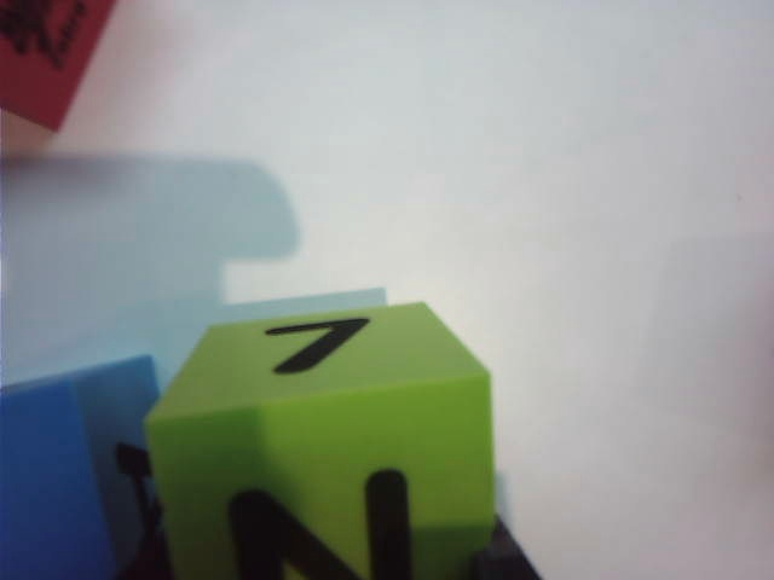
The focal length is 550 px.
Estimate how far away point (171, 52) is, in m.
0.15
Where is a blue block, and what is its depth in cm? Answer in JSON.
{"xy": [61, 473], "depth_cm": 9.8}
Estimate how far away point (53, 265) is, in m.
0.14
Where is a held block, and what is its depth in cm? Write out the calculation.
Pixel: (321, 448)
Edges: (151, 471), (492, 440)
Size in the image = √((492 − 151)² + (471 − 440)²) = 342 px
Actual size ≈ 4.4 cm
Depth = focal length × actual size / size in the image = 550 × 4.4 / 342 = 7.1 cm
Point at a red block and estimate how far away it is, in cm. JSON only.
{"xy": [48, 50], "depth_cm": 12.7}
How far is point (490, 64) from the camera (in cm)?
16.3
